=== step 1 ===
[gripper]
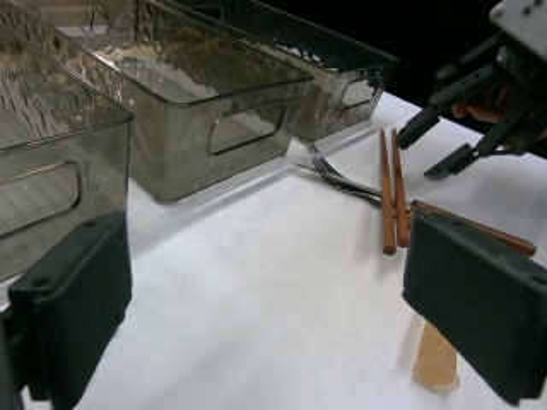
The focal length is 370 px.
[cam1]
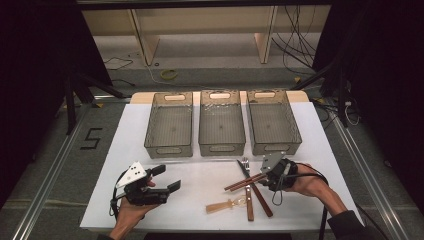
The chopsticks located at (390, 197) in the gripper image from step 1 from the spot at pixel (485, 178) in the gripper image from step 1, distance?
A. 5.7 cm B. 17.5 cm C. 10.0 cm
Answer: B
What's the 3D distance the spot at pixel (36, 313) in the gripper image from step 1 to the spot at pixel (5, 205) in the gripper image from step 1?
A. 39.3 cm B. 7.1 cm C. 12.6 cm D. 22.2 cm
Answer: C
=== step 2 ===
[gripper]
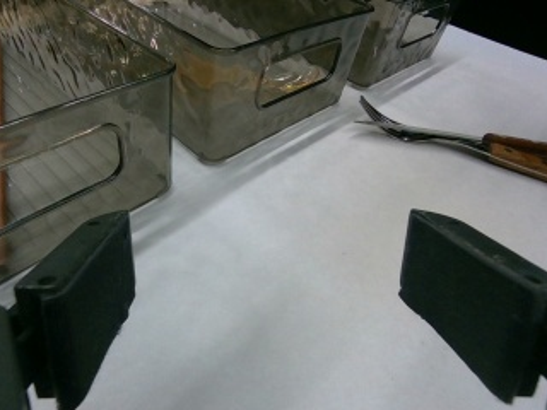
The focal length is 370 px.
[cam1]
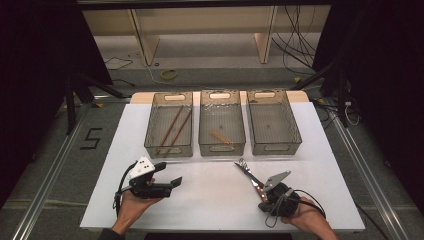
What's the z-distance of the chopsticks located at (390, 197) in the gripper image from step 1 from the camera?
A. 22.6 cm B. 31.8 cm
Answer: B
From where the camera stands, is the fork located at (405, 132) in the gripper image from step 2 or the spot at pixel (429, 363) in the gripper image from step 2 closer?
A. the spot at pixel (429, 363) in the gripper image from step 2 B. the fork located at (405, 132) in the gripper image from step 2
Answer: A
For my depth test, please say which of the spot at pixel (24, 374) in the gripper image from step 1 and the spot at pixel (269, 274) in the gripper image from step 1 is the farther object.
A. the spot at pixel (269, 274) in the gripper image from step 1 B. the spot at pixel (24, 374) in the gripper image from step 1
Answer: A
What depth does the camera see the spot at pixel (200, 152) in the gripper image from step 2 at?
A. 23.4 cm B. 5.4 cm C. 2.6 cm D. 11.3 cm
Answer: A
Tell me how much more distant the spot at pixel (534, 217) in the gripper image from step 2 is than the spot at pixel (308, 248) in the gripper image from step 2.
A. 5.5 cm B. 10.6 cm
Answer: A
